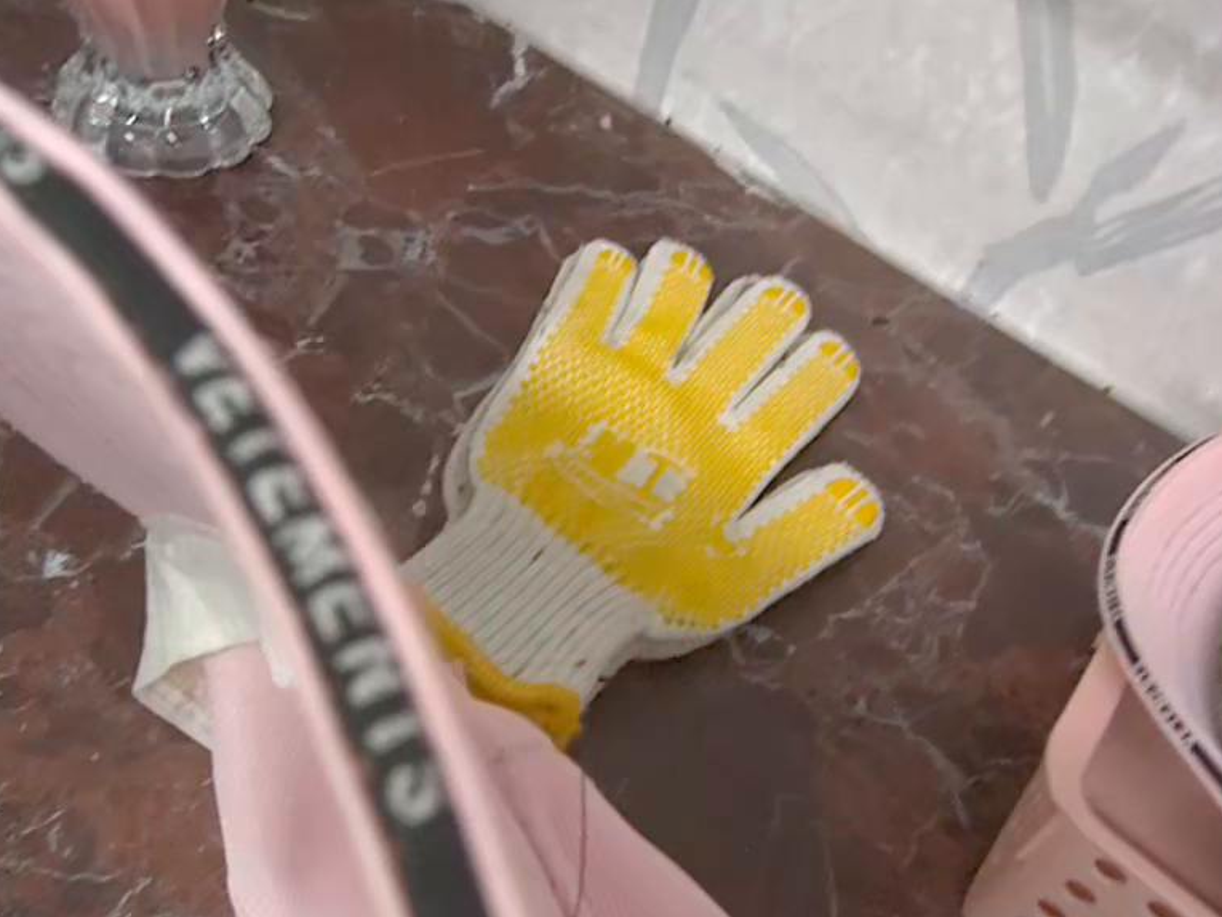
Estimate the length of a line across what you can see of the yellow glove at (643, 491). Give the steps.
True size: about 13.3 cm
Edges: (533, 327), (733, 626)
Size in pixels = sqrt((733 - 533)^2 + (626 - 327)^2) = 360 px
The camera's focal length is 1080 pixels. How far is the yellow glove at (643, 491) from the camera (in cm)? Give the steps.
Distance from the camera = focal length * true size / size in pixels = 1080 * 13.3 / 360 = 39.9 cm
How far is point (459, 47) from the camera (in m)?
0.56
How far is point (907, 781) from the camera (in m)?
0.36
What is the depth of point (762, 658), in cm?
37.7
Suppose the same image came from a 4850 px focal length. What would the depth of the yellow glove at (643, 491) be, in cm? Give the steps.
Distance from the camera = focal length * true size / size in pixels = 4850 * 13.3 / 360 = 179.2 cm
